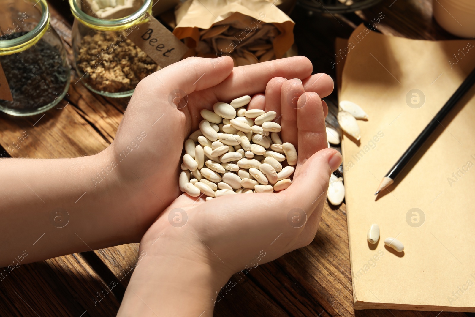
1. What's the grasp width for the pile of white beans at (236, 153), in centimetres? Return JSON.
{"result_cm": 8.3}
2. How far into the scene is the pile of white beans at (236, 153), counting from the camera, in centimetres? Return JSON.
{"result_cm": 39.4}
